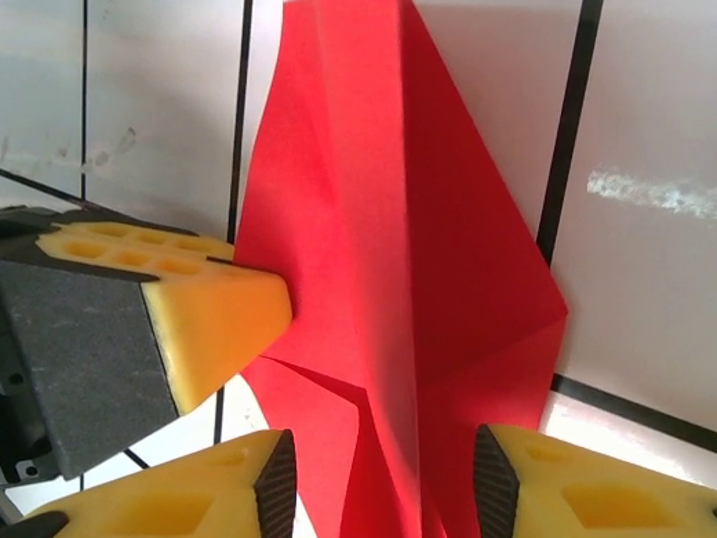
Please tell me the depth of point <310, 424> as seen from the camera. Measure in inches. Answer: roughly 6.1 in
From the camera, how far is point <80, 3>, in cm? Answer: roughly 21.7 cm
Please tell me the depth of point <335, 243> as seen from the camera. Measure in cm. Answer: roughly 14.0 cm
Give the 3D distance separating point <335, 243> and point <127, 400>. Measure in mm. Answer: roughly 63 mm
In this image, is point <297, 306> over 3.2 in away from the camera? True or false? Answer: true
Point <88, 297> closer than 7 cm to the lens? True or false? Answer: false
